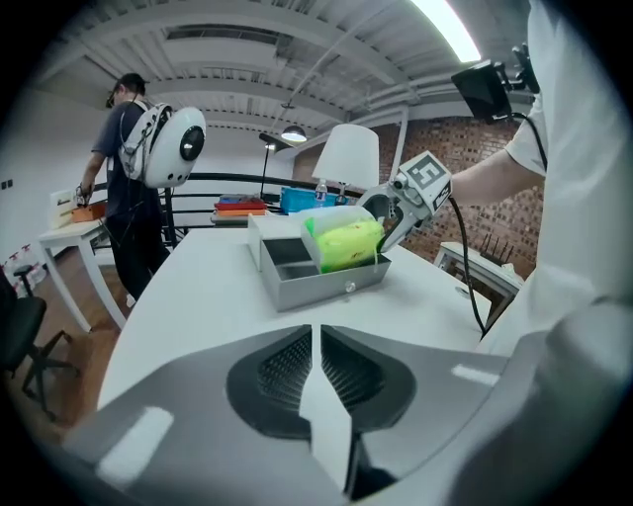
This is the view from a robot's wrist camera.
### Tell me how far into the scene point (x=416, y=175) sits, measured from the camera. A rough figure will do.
approximately 0.21 m

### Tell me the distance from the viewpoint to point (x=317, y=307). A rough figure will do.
approximately 0.22 m

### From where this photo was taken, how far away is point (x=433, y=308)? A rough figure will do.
approximately 0.25 m

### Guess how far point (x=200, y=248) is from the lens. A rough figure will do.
approximately 0.31 m

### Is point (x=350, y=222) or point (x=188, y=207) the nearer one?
point (x=350, y=222)

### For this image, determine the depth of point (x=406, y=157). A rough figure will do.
approximately 1.84 m

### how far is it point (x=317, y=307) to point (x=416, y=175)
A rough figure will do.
approximately 0.27 m

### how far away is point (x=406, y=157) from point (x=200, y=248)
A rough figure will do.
approximately 2.68 m

